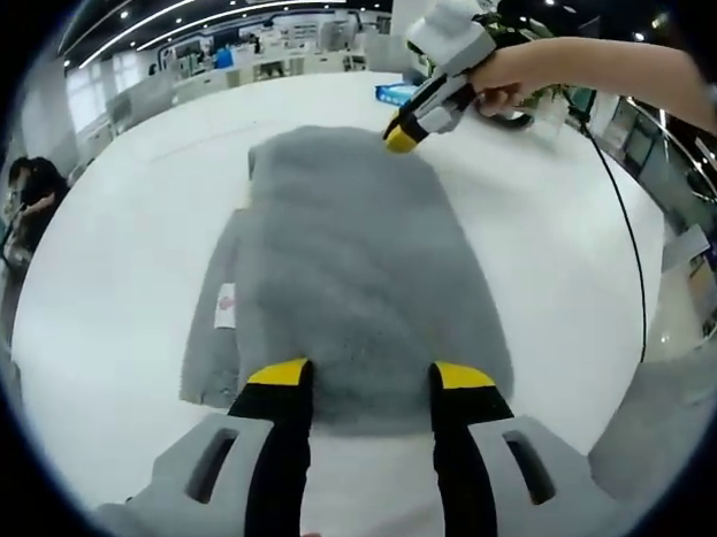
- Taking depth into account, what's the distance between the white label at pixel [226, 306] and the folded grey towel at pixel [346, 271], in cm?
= 8.3
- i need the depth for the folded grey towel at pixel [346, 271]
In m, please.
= 0.152
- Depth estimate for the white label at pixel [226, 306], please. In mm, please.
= 141
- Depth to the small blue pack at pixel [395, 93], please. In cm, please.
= 42.3
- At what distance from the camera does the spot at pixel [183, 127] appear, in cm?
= 39.8
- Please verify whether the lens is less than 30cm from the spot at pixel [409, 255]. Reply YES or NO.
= YES
